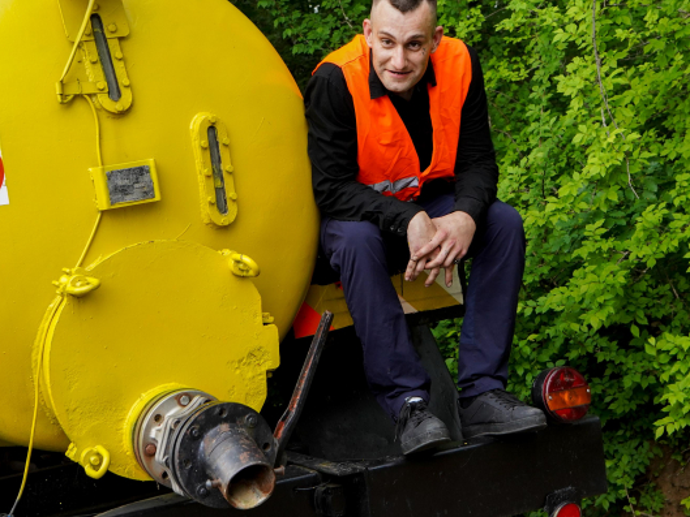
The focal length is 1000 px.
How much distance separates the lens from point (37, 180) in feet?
7.83

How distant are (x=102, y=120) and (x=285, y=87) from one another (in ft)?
1.98

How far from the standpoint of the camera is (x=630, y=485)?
4436mm

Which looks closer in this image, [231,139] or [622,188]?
[231,139]

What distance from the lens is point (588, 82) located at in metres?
3.93

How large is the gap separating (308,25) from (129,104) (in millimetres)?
3222

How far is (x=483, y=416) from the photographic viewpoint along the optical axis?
2.89m

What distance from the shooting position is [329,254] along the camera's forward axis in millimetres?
2919

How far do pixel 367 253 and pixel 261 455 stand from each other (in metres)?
0.79

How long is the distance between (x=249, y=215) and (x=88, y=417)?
0.71 metres

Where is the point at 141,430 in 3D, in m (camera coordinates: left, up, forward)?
(0.49, -0.41, 2.37)

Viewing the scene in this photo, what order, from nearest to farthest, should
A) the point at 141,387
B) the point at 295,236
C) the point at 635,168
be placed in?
the point at 141,387 → the point at 295,236 → the point at 635,168

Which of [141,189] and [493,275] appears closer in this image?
[141,189]

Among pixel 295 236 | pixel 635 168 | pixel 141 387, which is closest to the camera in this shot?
pixel 141 387

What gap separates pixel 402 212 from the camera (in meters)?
2.87

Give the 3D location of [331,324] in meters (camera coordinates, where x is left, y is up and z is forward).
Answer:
(0.04, -0.20, 3.06)

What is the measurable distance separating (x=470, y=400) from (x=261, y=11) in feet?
12.8

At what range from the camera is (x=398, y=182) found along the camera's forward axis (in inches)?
122

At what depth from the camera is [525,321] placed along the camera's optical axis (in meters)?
4.80

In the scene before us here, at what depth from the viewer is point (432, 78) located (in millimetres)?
3117

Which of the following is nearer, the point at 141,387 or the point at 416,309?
the point at 141,387

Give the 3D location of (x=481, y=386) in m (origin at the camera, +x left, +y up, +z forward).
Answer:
(-0.40, -0.38, 2.96)

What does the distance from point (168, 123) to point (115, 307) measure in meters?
0.51
